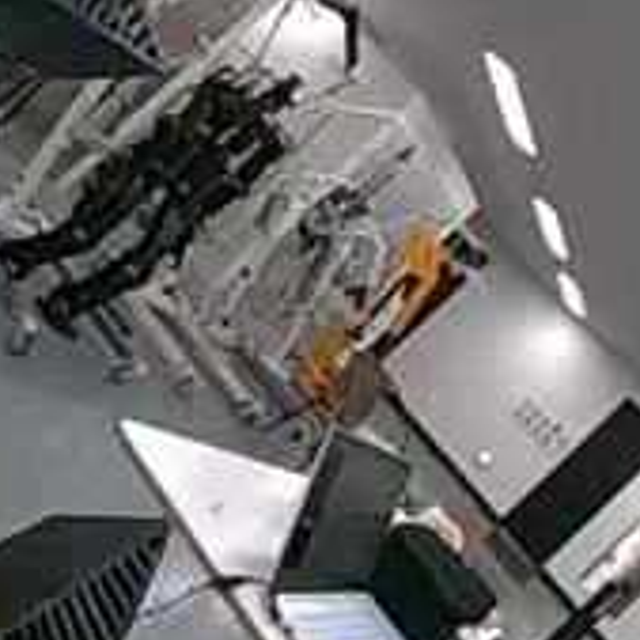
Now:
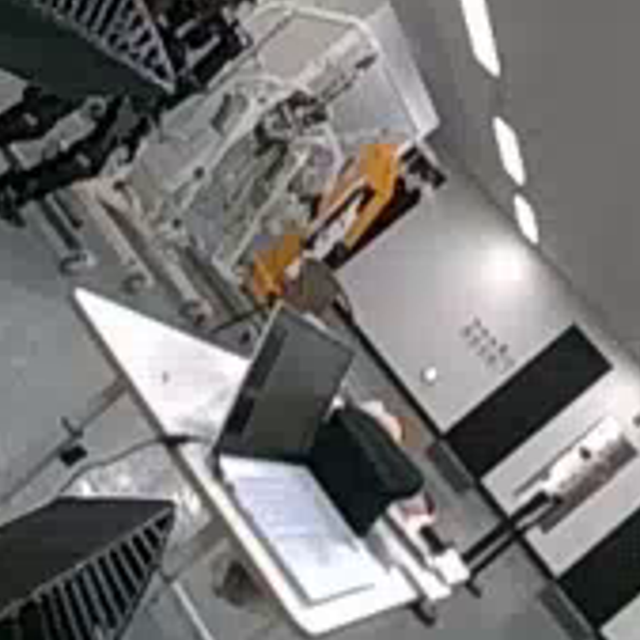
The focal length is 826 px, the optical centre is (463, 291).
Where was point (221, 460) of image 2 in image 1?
[278, 599]
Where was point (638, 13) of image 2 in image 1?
out of view
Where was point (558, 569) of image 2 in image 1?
out of view
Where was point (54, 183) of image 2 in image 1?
[105, 293]
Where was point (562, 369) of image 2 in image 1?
[619, 445]
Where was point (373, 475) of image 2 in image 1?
[441, 600]
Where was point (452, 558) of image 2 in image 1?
out of view
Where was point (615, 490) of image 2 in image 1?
out of view
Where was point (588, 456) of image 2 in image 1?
out of view
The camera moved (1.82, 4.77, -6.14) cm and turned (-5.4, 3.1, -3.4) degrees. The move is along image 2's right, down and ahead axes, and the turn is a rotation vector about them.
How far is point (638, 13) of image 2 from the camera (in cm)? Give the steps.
Match in image 1: out of view, so can't triangulate
Depth ≈ 394.4 cm
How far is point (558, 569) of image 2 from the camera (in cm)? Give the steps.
Match in image 1: out of view, so can't triangulate
Depth ≈ 845.5 cm
